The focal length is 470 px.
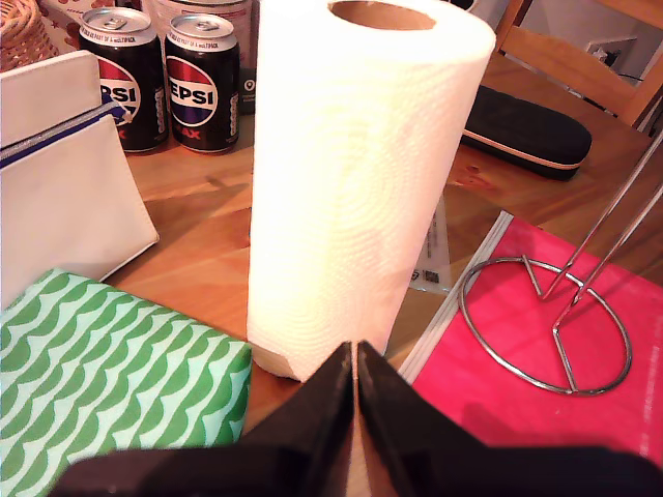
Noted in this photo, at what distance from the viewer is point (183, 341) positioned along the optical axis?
0.837ft

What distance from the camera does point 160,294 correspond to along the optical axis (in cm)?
33.9

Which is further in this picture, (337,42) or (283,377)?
(283,377)

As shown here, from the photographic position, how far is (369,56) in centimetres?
16.8

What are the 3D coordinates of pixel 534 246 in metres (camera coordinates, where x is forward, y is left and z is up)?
(0.446, -0.185, 0.007)

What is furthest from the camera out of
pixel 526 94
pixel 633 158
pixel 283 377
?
pixel 526 94

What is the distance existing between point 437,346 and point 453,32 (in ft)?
0.723

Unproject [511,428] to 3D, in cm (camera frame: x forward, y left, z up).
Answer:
(30.5, -11.2, -11.3)

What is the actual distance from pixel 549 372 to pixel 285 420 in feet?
1.009

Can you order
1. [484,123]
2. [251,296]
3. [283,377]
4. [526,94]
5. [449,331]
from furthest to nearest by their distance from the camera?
1. [526,94]
2. [484,123]
3. [449,331]
4. [283,377]
5. [251,296]

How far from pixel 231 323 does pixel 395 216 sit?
0.167m

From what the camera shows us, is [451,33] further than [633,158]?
No

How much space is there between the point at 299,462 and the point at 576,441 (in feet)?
0.986

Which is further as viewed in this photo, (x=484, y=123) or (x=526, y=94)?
(x=526, y=94)

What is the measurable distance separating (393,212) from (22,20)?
0.327 m

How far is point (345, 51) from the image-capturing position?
169 millimetres

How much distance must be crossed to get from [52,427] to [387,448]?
0.688 feet

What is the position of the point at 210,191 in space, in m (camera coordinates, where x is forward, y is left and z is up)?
(0.433, 0.118, 0.058)

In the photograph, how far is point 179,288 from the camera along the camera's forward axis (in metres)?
0.346

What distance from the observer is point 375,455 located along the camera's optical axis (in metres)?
0.100

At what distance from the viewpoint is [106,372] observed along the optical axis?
245 millimetres

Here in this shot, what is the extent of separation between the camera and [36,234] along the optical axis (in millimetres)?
280

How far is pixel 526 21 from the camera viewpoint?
103.3cm
